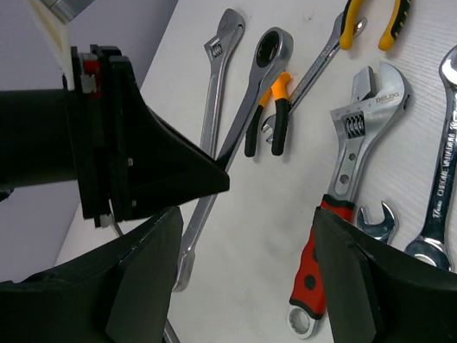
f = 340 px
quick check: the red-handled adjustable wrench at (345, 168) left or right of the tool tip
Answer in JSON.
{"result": "right"}
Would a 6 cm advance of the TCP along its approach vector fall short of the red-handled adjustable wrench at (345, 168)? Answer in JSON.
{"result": true}
